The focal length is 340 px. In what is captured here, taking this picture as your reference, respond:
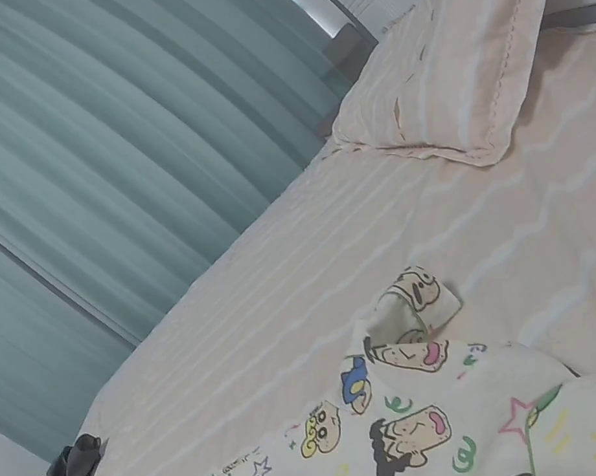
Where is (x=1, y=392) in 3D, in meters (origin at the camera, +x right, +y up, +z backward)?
(-1.986, -0.917, -1.527)

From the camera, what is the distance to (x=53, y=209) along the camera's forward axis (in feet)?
4.642

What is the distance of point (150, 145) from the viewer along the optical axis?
4.715 ft

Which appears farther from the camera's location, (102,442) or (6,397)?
(6,397)

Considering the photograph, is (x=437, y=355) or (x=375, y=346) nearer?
(x=437, y=355)

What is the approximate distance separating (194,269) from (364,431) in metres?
1.499

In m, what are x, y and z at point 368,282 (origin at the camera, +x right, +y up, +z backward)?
(0.081, -0.048, -0.385)

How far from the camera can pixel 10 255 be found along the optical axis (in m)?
1.400

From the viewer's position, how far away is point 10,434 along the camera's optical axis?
1.606 metres

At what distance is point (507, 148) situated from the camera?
37.3cm

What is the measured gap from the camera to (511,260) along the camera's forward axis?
0.838 ft

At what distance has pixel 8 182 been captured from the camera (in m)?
1.330

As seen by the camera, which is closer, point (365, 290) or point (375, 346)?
point (375, 346)

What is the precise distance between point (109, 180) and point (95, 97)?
383 millimetres

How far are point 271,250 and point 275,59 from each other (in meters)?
1.062

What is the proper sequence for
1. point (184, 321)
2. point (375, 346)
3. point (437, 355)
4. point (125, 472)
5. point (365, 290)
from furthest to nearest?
point (184, 321) → point (125, 472) → point (365, 290) → point (375, 346) → point (437, 355)

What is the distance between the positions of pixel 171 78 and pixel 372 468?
1.585 meters

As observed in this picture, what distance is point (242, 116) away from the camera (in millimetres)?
1486

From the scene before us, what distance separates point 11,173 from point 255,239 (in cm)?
133.7

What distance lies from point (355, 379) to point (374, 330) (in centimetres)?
6.0

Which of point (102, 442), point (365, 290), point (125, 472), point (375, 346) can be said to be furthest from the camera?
point (102, 442)

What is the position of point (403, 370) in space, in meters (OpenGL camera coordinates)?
(0.068, -0.078, -0.197)

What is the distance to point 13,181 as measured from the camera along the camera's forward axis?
52.55 inches
